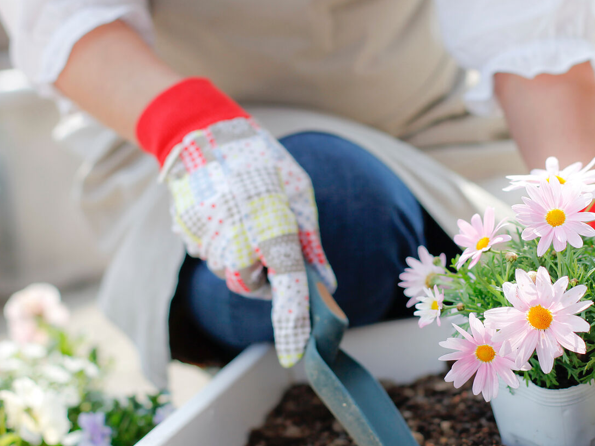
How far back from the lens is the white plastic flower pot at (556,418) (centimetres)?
77.4 cm

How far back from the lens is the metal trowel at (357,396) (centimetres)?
85.7 cm

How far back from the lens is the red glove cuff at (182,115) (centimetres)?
88.0 cm

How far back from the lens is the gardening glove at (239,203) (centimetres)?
85.7 cm

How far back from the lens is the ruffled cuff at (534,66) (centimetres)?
91.8 cm

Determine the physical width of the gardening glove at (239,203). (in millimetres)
101 mm

